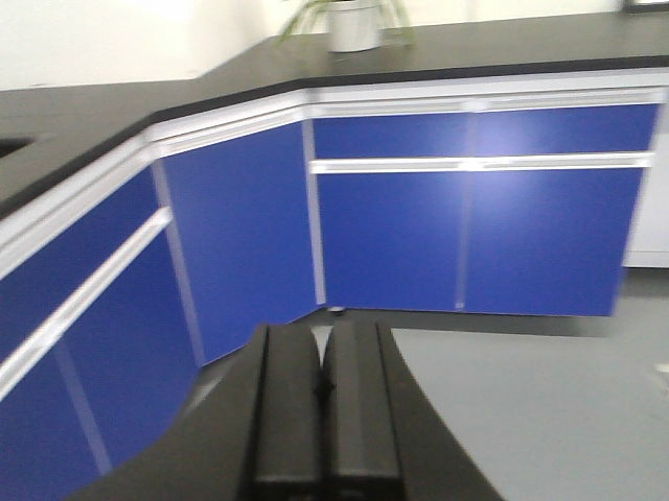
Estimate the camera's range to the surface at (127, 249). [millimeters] 953 mm
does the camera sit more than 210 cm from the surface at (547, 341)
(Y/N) N
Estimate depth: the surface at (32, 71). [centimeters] 128.6 cm
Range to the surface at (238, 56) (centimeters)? 144.7 cm
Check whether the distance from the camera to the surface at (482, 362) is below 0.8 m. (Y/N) N
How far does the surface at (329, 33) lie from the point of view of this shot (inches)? 55.2 in
